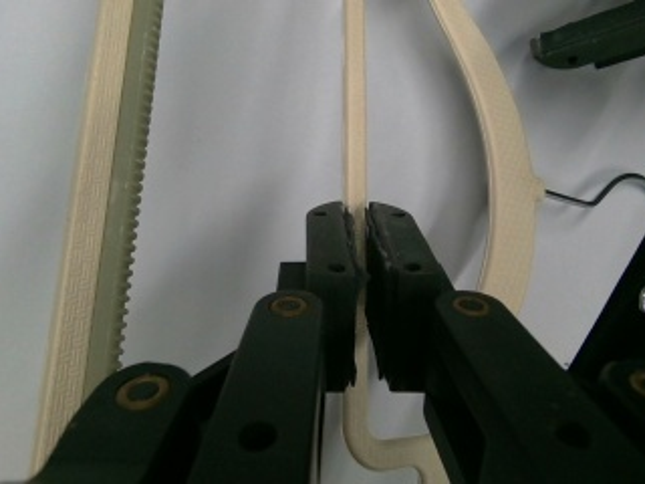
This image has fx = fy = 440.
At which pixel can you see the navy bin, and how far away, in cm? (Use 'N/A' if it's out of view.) N/A
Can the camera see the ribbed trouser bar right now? yes
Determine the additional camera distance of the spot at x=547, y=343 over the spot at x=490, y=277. 5.1 cm
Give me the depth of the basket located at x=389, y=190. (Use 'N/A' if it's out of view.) N/A
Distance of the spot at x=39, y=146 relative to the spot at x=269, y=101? 7.0 cm
